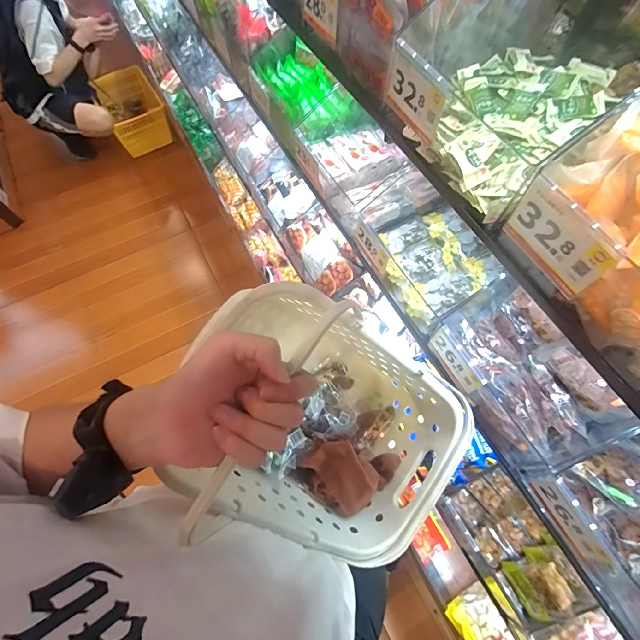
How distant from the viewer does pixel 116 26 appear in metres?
2.089

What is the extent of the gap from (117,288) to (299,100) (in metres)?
1.482

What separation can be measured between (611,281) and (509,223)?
0.324 feet

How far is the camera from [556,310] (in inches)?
14.00

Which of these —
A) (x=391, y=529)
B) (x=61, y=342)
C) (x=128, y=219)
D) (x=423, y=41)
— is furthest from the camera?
(x=128, y=219)

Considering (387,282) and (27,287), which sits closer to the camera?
(387,282)

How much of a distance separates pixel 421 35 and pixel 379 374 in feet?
1.527

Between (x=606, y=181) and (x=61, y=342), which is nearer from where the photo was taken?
(x=606, y=181)

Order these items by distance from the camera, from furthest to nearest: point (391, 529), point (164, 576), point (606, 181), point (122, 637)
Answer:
point (391, 529), point (606, 181), point (164, 576), point (122, 637)

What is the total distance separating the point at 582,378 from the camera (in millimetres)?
440

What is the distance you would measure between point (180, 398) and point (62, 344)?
2019mm

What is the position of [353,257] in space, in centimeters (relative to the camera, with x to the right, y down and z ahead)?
(7.4, -13.8, 78.3)

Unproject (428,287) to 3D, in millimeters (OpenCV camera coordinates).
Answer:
(174, -51, 573)

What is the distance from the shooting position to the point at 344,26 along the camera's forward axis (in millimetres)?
472

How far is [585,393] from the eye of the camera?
0.445 m

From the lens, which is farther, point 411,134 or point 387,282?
point 387,282

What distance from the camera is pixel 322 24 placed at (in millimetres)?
507

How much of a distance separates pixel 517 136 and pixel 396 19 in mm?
192

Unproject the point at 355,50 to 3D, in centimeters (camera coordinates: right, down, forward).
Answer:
(4.7, -35.6, 47.3)

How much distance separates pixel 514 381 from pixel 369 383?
0.220m

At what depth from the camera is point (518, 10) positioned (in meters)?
0.463

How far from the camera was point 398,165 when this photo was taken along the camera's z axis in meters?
0.697

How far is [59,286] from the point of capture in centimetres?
186.0
